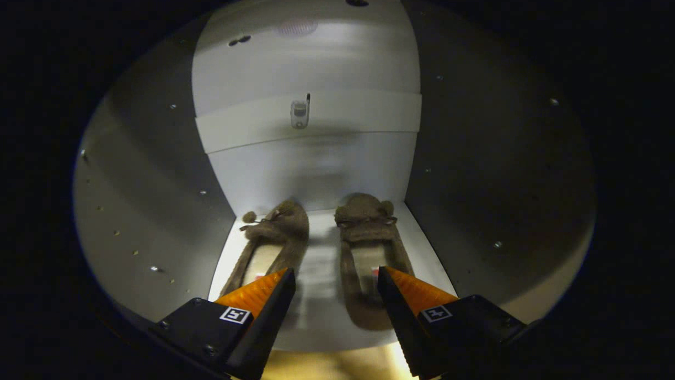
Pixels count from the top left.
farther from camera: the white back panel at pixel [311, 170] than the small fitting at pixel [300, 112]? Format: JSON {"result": true}
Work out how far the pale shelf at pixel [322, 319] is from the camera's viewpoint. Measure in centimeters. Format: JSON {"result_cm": 15}
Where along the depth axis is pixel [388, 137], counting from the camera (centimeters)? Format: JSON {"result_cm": 25}
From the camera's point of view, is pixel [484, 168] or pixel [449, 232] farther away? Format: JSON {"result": "pixel [449, 232]"}
